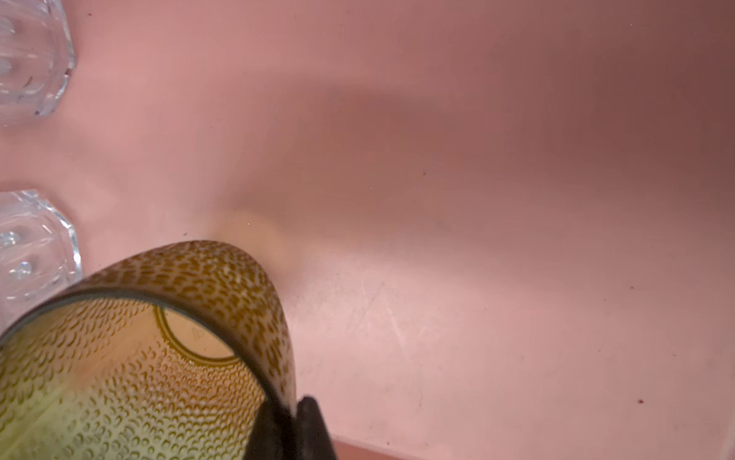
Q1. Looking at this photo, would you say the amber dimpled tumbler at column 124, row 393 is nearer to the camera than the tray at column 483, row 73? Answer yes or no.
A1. yes

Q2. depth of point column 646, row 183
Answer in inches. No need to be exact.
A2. approx. 7 in

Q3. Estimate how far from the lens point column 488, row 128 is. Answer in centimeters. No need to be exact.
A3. approx. 17 cm

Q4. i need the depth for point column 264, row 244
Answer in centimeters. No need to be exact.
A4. approx. 18 cm

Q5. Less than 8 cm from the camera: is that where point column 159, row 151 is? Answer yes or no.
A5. no

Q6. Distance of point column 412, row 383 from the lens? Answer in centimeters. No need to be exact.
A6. approx. 20 cm

